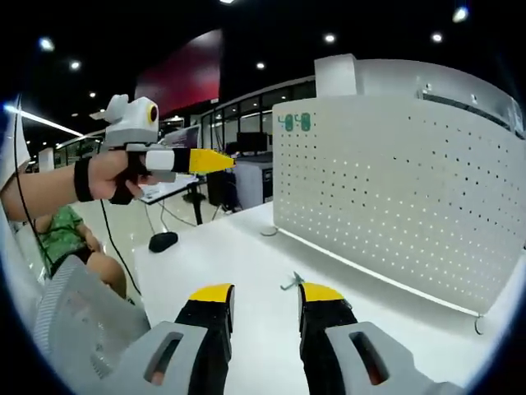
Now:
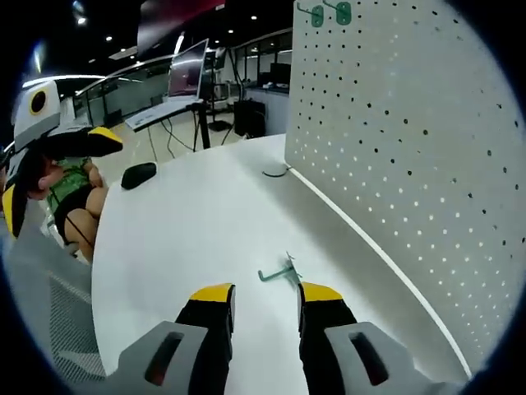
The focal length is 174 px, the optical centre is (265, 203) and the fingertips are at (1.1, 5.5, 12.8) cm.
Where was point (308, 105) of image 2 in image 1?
[287, 185]
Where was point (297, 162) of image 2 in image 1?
[284, 224]
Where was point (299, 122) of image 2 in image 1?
[281, 196]
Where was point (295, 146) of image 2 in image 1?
[280, 213]
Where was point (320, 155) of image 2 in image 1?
[299, 217]
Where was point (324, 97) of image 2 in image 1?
[297, 180]
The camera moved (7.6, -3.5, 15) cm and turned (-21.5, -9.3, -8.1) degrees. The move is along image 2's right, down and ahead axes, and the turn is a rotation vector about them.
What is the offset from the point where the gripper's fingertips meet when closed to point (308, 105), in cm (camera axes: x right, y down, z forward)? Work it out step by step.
Match in image 1: (287, 185)
Lens distortion: too large to triangulate
Depth by eye: about 24.9 cm
Right of the camera: about 7.1 cm
Down from the camera: about -16.1 cm
From the fingertips = (right, down, depth) - fingertips = (7.1, -16.1, 24.9) - (1.1, 5.5, 12.8) = (6.0, -21.6, 12.1) cm
Would the fingertips close on that exact spot? no
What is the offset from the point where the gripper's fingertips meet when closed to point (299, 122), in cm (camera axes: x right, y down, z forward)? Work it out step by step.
Match in image 1: (281, 196)
Lens distortion: too large to triangulate
Depth by eye: about 28.5 cm
Right of the camera: about 6.1 cm
Down from the camera: about -14.6 cm
From the fingertips = (right, down, depth) - fingertips = (6.1, -14.6, 28.5) - (1.1, 5.5, 12.8) = (5.0, -20.1, 15.7) cm
Would the fingertips close on that exact spot? no
